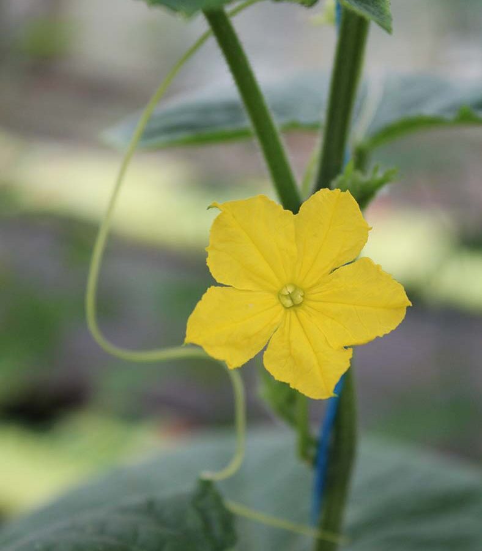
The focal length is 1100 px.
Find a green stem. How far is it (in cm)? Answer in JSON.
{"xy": [255, 108], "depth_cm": 26.9}
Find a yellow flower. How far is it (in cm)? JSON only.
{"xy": [293, 290], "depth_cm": 23.9}
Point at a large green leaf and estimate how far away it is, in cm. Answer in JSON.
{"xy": [226, 115], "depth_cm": 33.7}
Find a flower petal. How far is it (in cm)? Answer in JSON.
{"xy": [357, 303], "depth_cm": 23.2}
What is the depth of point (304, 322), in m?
0.23
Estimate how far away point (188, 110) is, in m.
0.34
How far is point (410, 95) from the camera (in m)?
0.35
